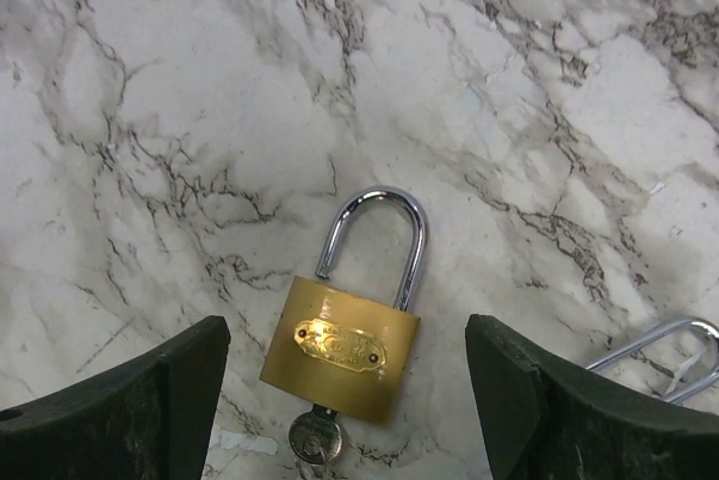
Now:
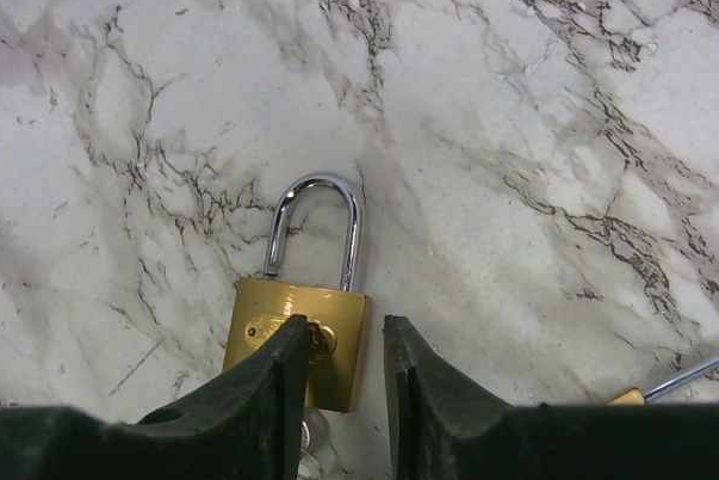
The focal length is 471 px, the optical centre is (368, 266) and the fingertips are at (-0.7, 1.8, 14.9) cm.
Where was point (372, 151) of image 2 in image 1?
[344, 145]
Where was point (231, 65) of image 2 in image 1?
[207, 53]
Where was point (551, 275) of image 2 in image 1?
[504, 265]
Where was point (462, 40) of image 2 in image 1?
[430, 46]
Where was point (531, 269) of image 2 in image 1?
[486, 259]
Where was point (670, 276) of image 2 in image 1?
[605, 269]
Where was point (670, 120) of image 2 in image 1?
[610, 131]
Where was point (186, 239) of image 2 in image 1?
[158, 222]
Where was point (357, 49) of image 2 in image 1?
[331, 47]
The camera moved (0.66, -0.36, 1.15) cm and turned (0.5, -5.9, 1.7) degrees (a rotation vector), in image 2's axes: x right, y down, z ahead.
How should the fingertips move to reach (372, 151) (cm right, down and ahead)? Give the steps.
In image 1: (344, 145)
Lens distortion: small
Without the rotation = (344, 145) rotated by (-0.5, 5.9, -1.7) degrees = (389, 149)
Parallax in x = 389 - 372 = 17 px
Pixels from centre = 389 - 368 = 21 px
Depth = (focal length * move right - pixels from centre * move ahead) / parallax = (471 * 0.66 - 21 * 1.15) / 17 = (310.86 - 24.15) / 17 = 286.71 / 17 = 16.9 cm
Right of the camera = (x - centre x) * depth / focal length = (372 - 368) * 16.9 / 471 = 0.1 cm
Down from the camera = (y - centre y) * depth / focal length = (151 - 266) * 16.9 / 471 = -4.1 cm
From the fingertips = (right, down, depth) - fingertips = (0.1, -4.1, 16.9) - (-0.7, 1.8, 14.9) = (0.8, -5.9, 2.0) cm
If I closed now, would that point be between the fingertips? no
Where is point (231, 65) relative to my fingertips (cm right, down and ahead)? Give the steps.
In image 1: (207, 53)
Lens distortion: small
Without the rotation = (207, 53) rotated by (-0.5, 5.9, -1.7) degrees = (254, 68)
Parallax in x = 254 - 231 = 23 px
Pixels from centre = 254 - 368 = -114 px
Depth = (focal length * move right - pixels from centre * move ahead) / parallax = (471 * 0.66 - (-114) * 1.15) / 23 = (310.86 - (-131.1)) / 23 = 441.96 / 23 = 19.2 cm
Right of the camera = (x - centre x) * depth / focal length = (231 - 368) * 19.2 / 471 = -5.6 cm
Down from the camera = (y - centre y) * depth / focal length = (65 - 266) * 19.2 / 471 = -8.2 cm
From the fingertips = (right, down, depth) - fingertips = (-5.6, -8.2, 19.2) - (-0.7, 1.8, 14.9) = (-4.9, -10.0, 4.3) cm
If I closed now, would that point be between the fingertips? no
